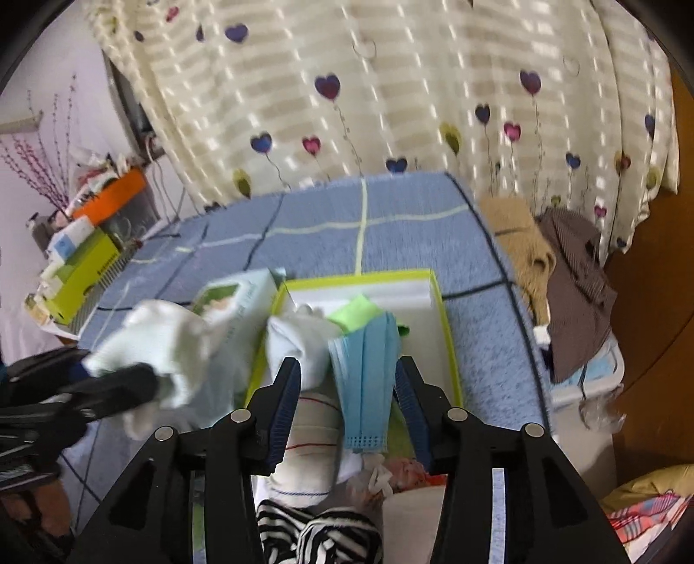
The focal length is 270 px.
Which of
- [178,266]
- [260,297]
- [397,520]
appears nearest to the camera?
[397,520]

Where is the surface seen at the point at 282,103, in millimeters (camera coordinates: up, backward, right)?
(403, -446, -134)

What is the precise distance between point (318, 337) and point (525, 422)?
0.17 meters

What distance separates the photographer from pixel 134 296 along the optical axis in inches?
15.85

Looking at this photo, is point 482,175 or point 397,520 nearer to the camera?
point 397,520

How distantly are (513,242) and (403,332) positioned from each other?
0.34m

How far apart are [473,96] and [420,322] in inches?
18.25

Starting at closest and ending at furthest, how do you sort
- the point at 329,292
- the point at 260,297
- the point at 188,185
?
the point at 260,297 < the point at 329,292 < the point at 188,185

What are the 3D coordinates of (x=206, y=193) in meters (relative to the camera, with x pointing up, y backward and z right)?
(0.252, -0.566, -0.347)

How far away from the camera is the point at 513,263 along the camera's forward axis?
1.234 feet

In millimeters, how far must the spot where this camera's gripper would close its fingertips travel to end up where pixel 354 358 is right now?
31

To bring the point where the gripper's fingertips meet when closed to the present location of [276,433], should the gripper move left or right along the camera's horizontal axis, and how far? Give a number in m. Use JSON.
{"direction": "left", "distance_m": 0.024}

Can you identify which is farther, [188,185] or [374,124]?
[188,185]

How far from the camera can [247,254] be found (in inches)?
15.62

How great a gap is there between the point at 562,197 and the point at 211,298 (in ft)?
2.77

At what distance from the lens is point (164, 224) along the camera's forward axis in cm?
70.0

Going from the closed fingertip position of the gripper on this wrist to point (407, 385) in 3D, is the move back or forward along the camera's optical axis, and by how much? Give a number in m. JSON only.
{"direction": "back", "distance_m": 0.029}

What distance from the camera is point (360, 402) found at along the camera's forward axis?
0.14 meters

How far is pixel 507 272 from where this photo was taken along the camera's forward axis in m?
0.24

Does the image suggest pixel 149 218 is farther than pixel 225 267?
Yes

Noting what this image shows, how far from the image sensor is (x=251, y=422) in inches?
2.88

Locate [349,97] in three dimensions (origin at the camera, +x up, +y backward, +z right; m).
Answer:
(0.409, -0.444, 0.007)

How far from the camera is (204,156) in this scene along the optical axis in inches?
20.43

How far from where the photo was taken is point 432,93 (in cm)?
41.3

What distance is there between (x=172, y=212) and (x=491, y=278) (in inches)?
35.69

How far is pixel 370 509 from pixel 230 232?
0.49 m

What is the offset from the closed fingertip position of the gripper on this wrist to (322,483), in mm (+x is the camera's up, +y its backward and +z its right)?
(-81, -7, -16)
